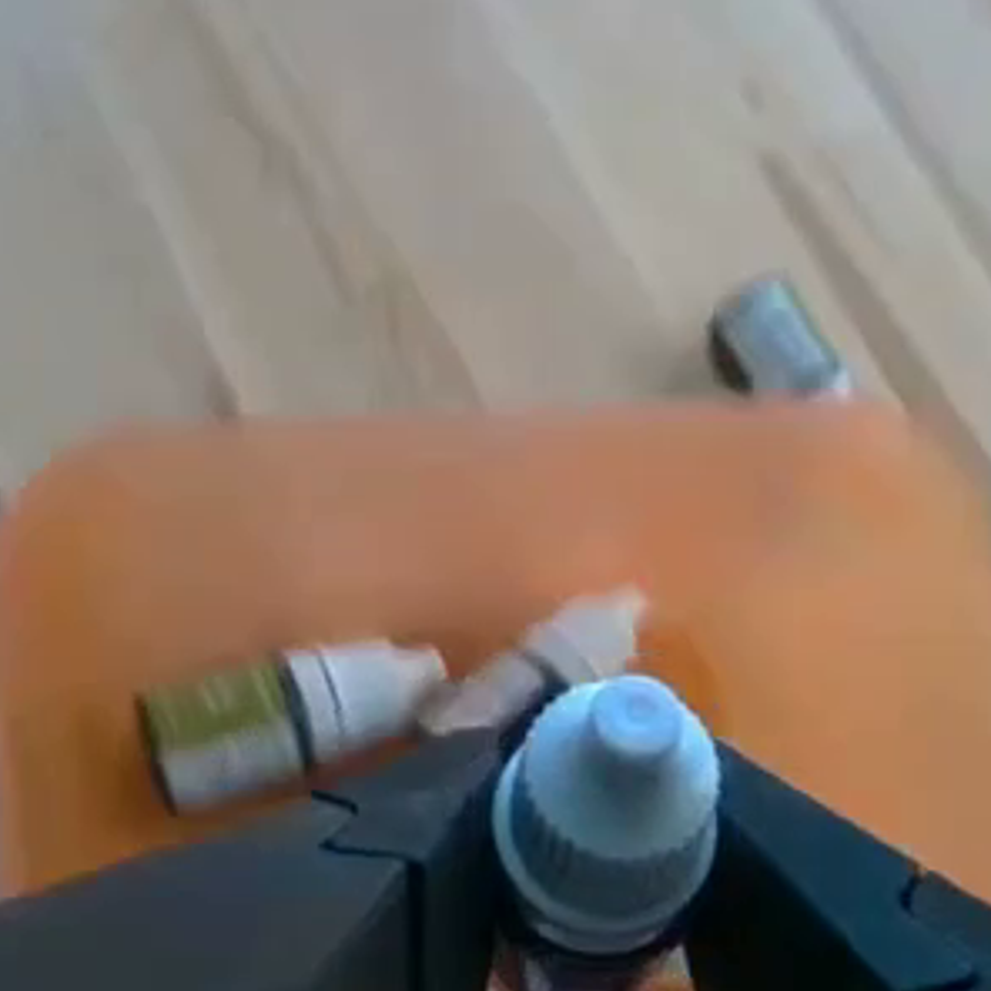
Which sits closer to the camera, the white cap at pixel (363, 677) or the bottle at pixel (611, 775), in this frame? bottle
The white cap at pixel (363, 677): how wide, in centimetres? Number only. 1.4
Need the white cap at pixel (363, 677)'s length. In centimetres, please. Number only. 2.2
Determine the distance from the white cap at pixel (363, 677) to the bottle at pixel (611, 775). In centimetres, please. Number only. 8.3
